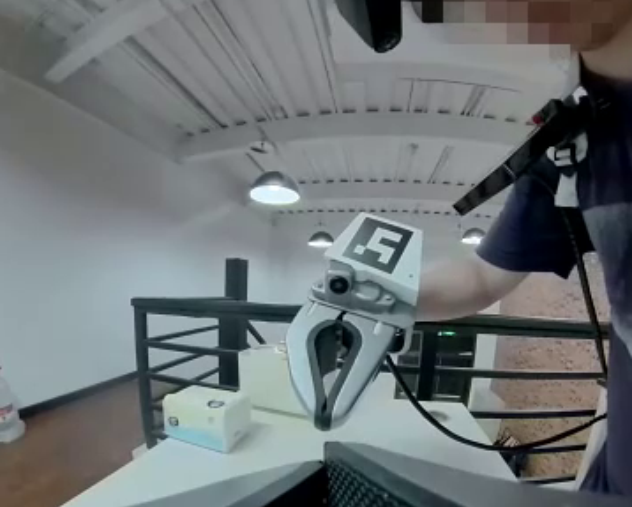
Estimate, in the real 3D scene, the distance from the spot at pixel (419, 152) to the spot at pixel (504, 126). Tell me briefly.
Best guess: 91 cm.

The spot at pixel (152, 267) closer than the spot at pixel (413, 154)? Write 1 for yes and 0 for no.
1

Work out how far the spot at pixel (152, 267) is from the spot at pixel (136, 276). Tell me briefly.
It's about 20 cm.

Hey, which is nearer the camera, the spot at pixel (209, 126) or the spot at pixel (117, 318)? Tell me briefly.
Closer: the spot at pixel (117, 318)

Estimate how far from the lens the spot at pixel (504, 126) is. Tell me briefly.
About 212 cm from the camera.

